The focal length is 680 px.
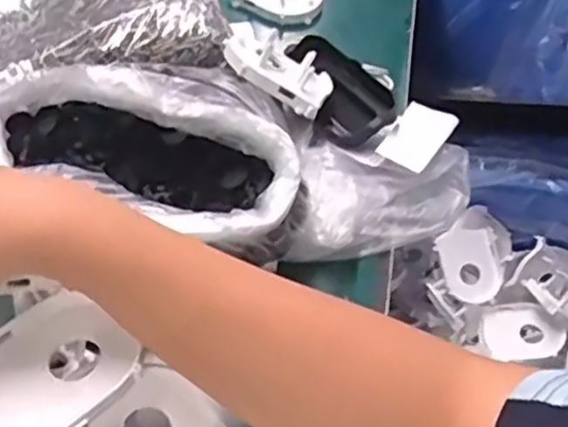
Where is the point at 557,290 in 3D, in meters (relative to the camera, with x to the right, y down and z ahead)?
(0.296, 0.083, 0.751)

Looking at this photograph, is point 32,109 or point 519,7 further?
point 519,7

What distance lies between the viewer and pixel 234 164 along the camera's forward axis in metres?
0.455

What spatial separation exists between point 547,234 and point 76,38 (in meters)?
0.532

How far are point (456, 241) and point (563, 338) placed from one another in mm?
142

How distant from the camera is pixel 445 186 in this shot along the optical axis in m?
0.483

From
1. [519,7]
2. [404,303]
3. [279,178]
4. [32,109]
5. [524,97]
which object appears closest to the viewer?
[279,178]

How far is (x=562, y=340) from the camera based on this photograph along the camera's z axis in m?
0.696

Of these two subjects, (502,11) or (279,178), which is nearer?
(279,178)

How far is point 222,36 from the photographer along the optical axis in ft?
1.725

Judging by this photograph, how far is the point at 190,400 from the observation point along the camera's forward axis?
32.6 cm

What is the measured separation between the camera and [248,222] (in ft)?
1.281

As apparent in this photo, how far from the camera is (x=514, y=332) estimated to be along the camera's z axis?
0.721m

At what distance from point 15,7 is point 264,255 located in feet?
1.105

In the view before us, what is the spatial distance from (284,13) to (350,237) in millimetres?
265

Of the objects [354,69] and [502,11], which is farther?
[502,11]

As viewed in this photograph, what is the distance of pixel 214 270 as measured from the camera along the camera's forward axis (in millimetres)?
297

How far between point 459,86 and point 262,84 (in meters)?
0.742

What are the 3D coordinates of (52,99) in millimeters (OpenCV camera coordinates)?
(-158, -78, 465)

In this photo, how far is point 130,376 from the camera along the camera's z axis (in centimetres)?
29.7

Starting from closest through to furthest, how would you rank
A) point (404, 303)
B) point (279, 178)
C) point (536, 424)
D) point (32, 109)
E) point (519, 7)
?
1. point (536, 424)
2. point (279, 178)
3. point (32, 109)
4. point (404, 303)
5. point (519, 7)

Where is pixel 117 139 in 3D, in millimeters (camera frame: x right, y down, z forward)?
(-114, -51, 468)

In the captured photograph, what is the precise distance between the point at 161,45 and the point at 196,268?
0.274 m
